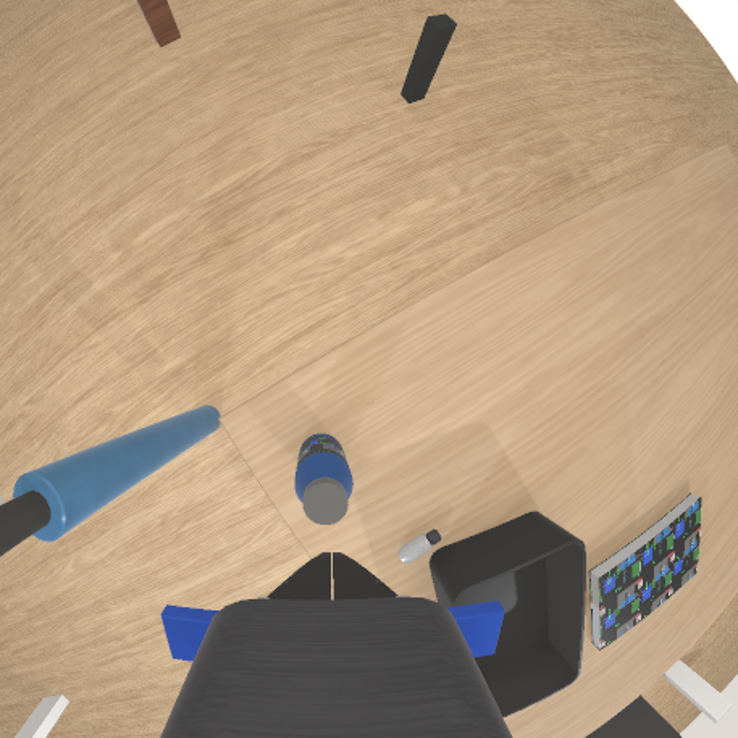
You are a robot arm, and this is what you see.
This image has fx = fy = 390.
Query: How far is the bin located at [528, 603] from the plug located at [419, 546], in cm?
Result: 20.6 cm
Query: Range to the plug located at [419, 546], in cm?
Result: 37.7 cm
Query: Estimate the distance that separates the bottle located at [323, 469] and the book located at [645, 572]. [cm]
Result: 53.6 cm
